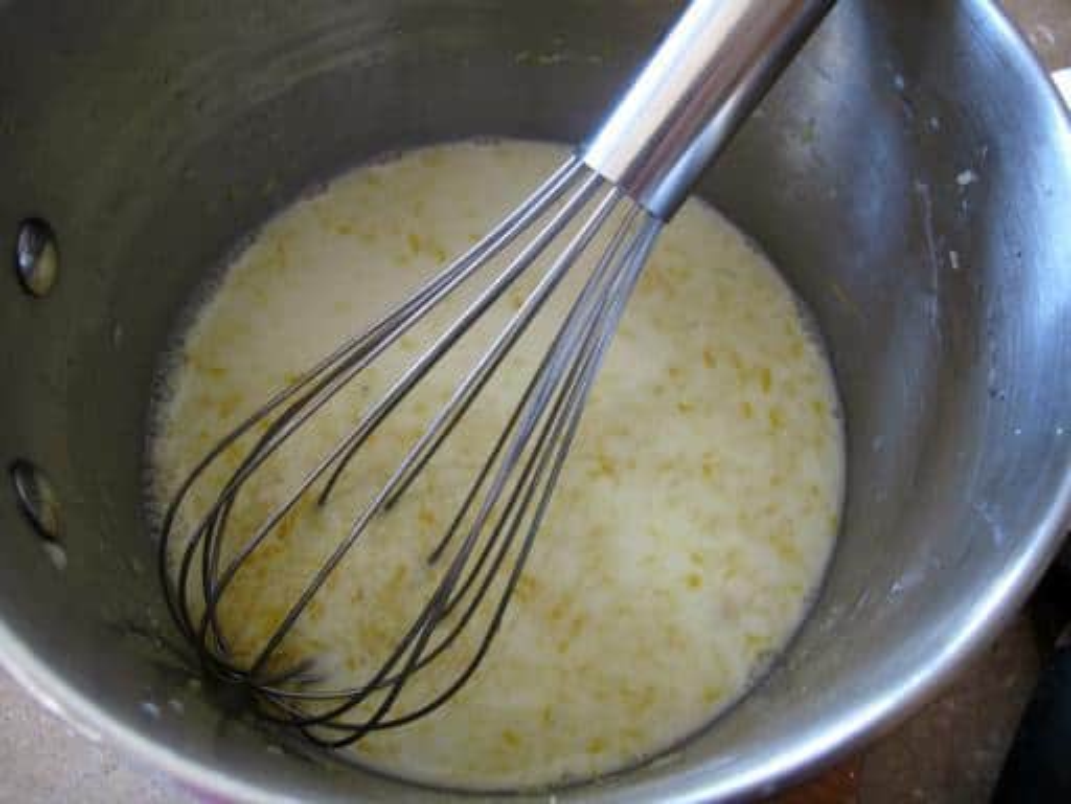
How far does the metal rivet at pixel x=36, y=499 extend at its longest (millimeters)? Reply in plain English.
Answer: The true length of the metal rivet at pixel x=36, y=499, not its pixel size, is 16 millimeters.
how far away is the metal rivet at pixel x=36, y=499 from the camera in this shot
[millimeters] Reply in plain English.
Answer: From the viewpoint of this photo, the metal rivet at pixel x=36, y=499 is 272 millimeters away.
